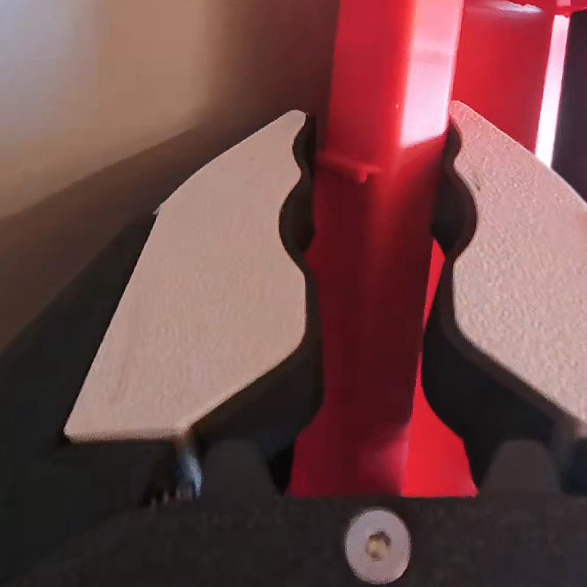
Q: Pixel (224, 462) to pixel (197, 146), how far? Measure in inches. Digits only.
A: 3.6
Q: How far away does pixel (540, 423) sit from the point where this was shot? Measure in inches. Digits only.
A: 2.6
Q: I need to know which is nearer the camera, pixel (249, 434) or pixel (520, 11).
A: pixel (249, 434)
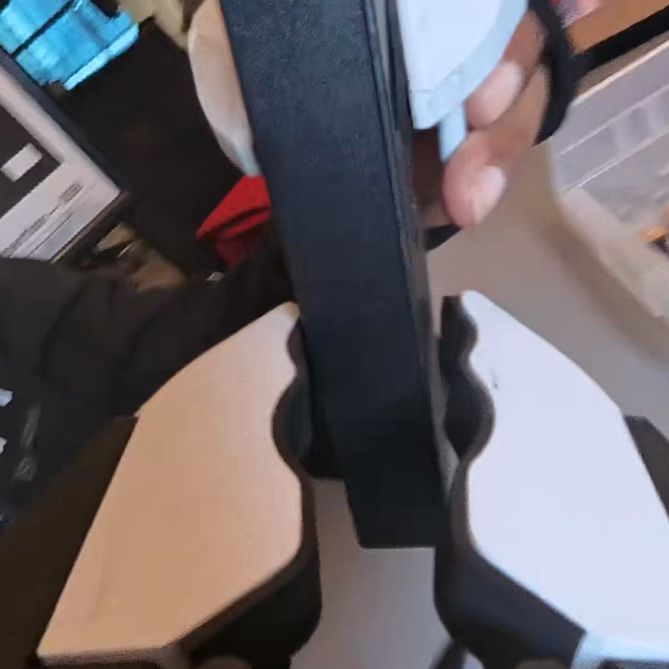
Q: Pixel (337, 237) to pixel (667, 163), how far? Measure in inches. Digits only.
A: 15.9
Q: How far away does pixel (550, 86) sit from the point where this was shot? Measure in inches. Digits only.
A: 6.2
Q: I need to know which is nearer the camera, pixel (372, 388) or pixel (667, 163).
A: pixel (372, 388)
